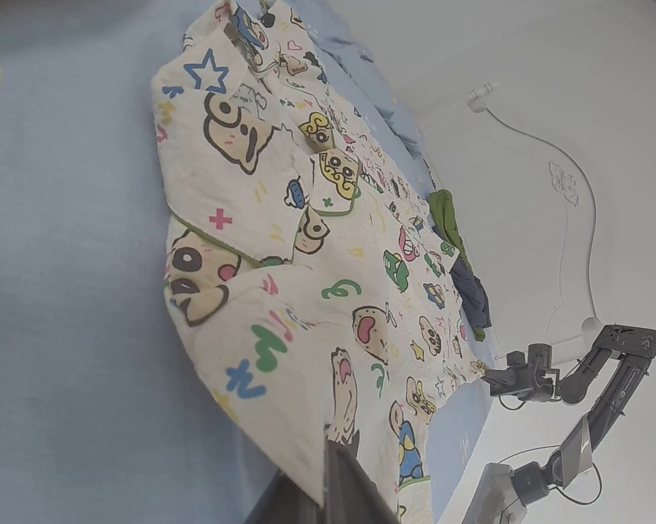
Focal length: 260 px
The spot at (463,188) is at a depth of 1177 millimeters.
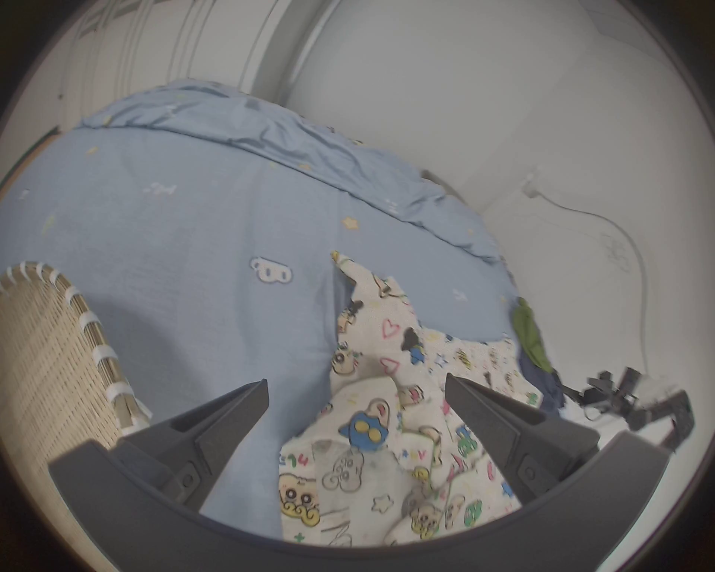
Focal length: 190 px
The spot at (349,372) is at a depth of 184 millimeters.
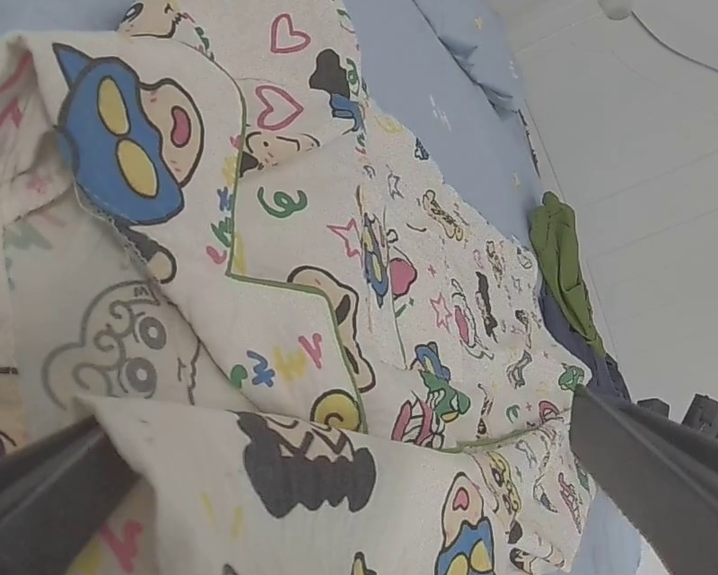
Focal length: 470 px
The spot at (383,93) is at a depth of 344 millimeters.
